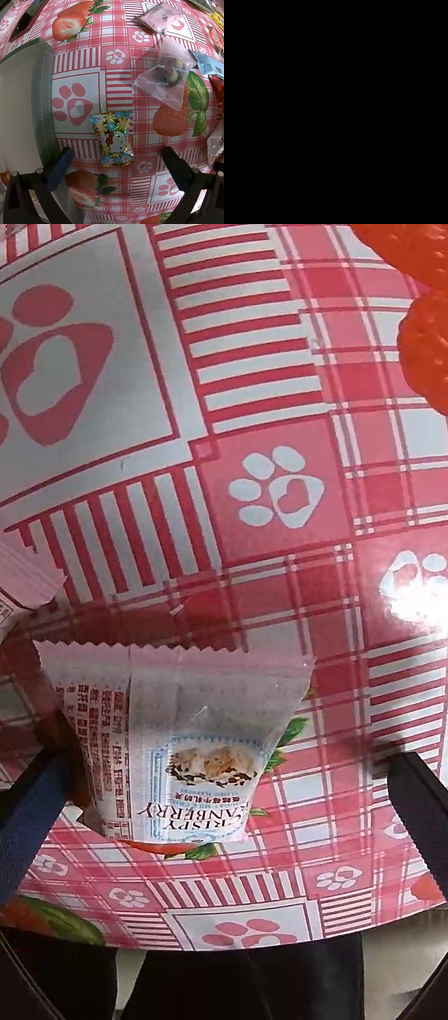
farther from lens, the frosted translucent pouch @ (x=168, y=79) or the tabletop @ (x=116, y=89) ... the tabletop
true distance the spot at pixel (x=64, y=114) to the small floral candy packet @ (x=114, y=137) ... 2 in
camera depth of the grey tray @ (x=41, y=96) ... 3 in
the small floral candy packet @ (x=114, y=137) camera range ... 4 in
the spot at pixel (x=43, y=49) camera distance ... 3 in
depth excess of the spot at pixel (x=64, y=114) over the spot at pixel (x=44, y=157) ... 1 in
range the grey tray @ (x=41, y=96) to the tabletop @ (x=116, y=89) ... 3 in
